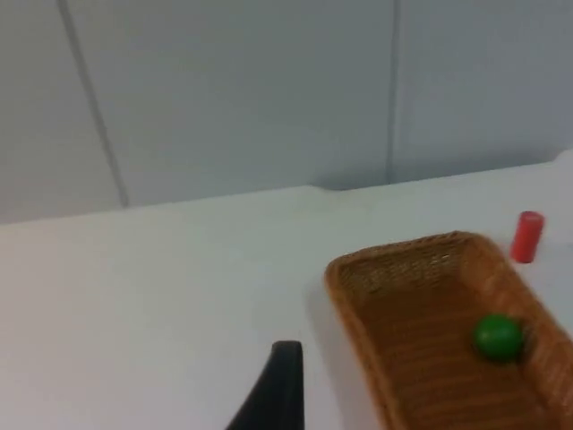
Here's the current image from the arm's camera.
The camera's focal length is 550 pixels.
> is the ball seen at x=498, y=337 closer than 0.3 m to the camera
True or false?
false
> is the point at x=474, y=240 closer than 1 m to the camera
True or false?
true
> is the point at x=215, y=139 closer than 0.3 m to the camera
True or false?
false
> is the point at x=525, y=231 closer than 1 m to the camera
True or false?
true
